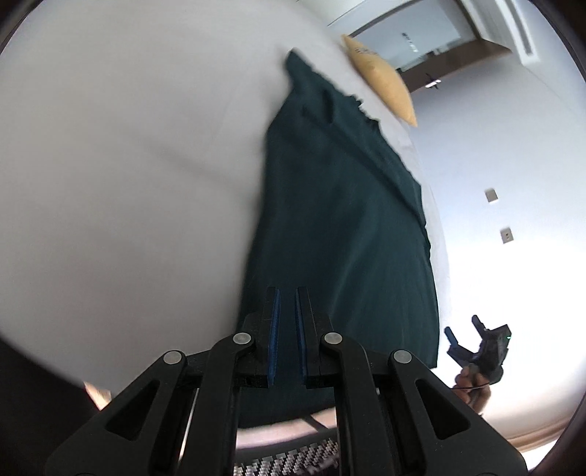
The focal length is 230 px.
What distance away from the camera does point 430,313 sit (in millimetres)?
395

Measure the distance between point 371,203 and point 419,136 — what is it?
2.174m

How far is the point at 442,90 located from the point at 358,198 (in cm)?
263.0

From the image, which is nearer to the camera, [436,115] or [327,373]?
[327,373]

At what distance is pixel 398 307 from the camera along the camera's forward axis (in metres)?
0.296

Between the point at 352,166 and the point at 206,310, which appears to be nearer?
the point at 206,310

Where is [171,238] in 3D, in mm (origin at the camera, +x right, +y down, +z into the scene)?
(-77, 2, 139)

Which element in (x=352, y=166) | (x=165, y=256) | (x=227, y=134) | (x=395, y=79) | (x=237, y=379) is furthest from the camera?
(x=395, y=79)

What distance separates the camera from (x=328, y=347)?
0.075 meters

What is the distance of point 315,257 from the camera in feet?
0.674

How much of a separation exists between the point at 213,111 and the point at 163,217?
4.87 inches

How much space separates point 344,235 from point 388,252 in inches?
4.75

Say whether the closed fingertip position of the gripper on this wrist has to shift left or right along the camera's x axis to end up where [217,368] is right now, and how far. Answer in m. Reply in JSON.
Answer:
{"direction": "left", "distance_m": 0.022}

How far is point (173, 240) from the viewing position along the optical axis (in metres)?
0.140

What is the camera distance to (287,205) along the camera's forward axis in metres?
0.207

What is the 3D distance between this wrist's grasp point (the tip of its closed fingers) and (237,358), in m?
0.062

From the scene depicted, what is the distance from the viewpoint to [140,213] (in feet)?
0.417

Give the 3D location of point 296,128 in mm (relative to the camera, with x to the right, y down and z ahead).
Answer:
(15, -133, 260)

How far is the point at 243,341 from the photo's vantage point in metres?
0.078

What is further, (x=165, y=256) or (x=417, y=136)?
(x=417, y=136)

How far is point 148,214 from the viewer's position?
0.430 ft

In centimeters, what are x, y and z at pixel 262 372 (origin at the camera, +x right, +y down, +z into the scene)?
(-0.8, 4.8, 6.7)

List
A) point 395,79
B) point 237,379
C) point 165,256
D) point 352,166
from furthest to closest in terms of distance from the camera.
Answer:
point 395,79 > point 352,166 > point 165,256 > point 237,379

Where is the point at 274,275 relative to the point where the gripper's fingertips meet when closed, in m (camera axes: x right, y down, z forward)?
(-0.008, -0.004, 0.043)

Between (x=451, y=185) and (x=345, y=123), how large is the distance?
1.786 m

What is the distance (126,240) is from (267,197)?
12.4cm

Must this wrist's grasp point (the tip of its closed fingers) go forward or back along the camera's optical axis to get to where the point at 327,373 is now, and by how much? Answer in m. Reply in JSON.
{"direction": "back", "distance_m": 0.064}
